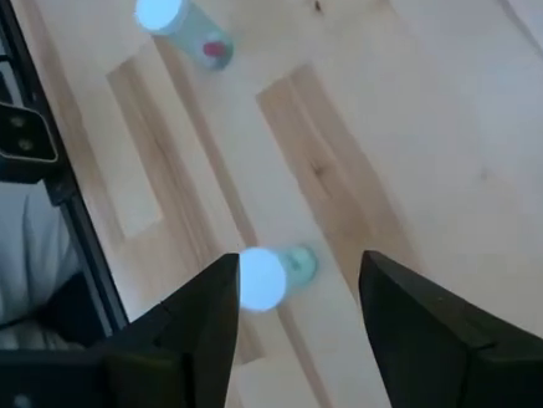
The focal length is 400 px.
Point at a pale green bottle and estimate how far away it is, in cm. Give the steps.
Location: (265, 278)
Edges: (277, 248), (279, 304)
Size in the image = √((279 - 277)² + (304 - 248)²) = 56 px
True size ≈ 2.3 cm
Depth = focal length · true size / size in the image = 400 · 2.3 / 56 = 16.4 cm
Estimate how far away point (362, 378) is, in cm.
21.0
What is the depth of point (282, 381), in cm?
22.6
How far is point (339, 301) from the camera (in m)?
0.216
